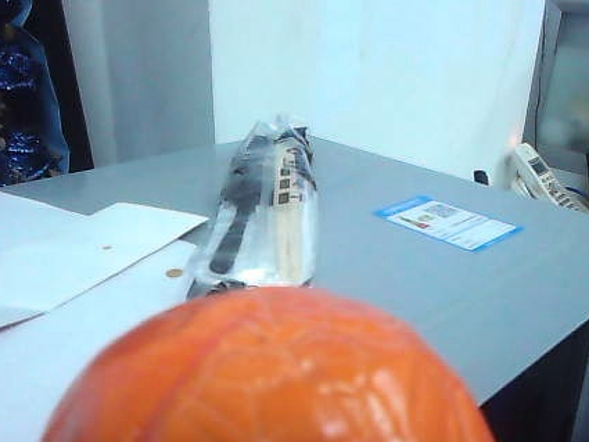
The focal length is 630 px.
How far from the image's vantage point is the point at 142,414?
0.239 feet

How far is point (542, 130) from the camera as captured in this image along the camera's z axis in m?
1.16

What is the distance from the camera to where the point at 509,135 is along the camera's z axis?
96.8cm

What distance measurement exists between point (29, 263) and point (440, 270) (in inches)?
6.66

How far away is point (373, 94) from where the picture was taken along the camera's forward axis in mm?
717

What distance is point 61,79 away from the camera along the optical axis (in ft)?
1.71

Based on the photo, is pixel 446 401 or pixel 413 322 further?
pixel 413 322

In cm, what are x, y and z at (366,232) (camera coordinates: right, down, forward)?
(3.5, 0.5, 30.6)

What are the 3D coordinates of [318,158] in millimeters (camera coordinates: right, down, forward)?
(16, -42, 418)

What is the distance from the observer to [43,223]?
299 mm

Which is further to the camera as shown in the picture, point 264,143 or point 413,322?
point 264,143

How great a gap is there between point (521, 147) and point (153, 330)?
0.98m

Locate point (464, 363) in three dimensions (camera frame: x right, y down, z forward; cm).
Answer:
(5.7, 4.7, 20.6)

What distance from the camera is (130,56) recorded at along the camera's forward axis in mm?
657

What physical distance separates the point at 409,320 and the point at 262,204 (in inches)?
4.27

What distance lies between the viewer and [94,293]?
23.8cm

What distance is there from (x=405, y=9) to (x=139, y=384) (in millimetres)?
699

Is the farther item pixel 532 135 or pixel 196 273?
pixel 532 135

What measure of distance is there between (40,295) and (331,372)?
0.619ft

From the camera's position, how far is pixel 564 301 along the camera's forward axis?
9.70 inches

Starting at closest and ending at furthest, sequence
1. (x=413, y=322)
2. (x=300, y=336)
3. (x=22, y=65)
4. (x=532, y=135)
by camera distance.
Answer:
(x=300, y=336) < (x=413, y=322) < (x=22, y=65) < (x=532, y=135)

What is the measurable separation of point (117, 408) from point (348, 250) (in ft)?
0.71

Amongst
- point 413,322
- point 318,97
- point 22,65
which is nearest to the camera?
point 413,322
